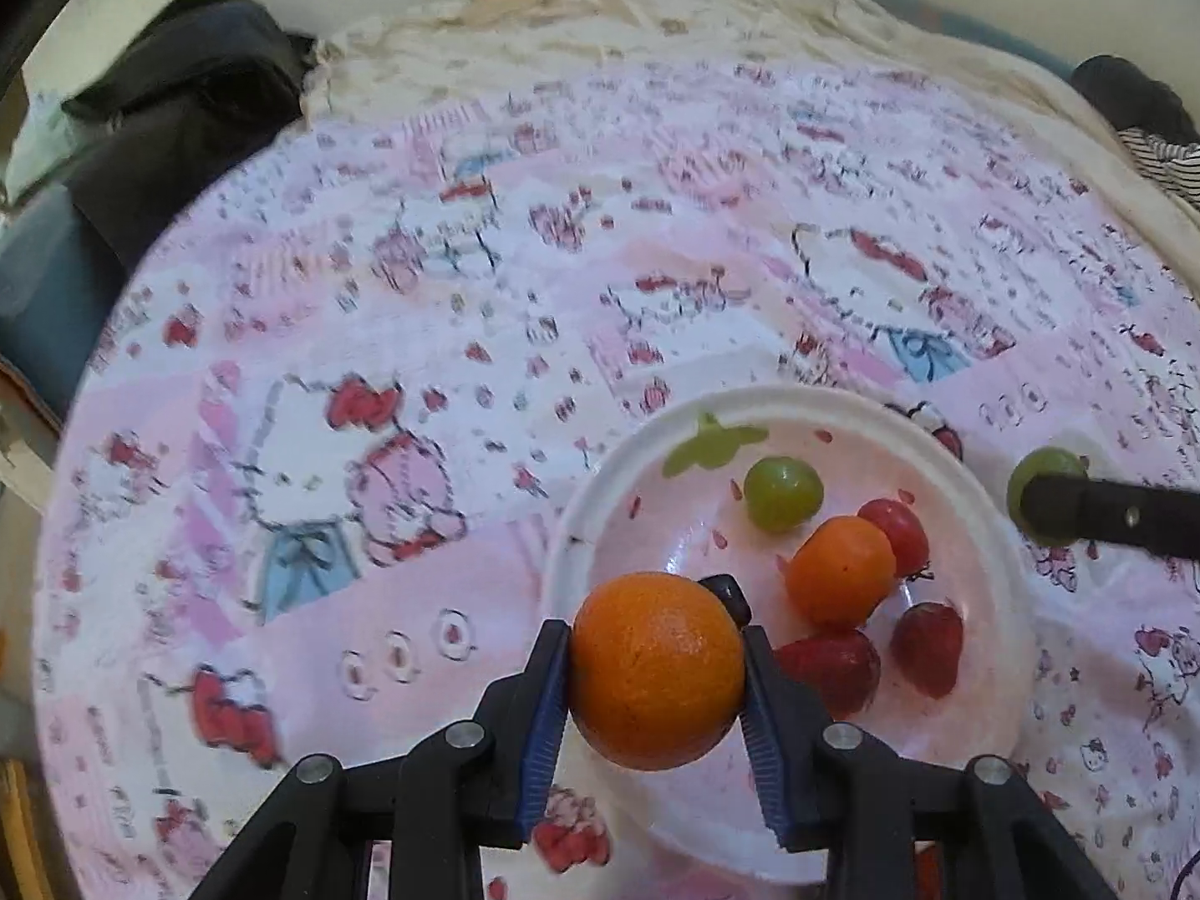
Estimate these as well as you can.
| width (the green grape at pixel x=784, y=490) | 3.2 cm |
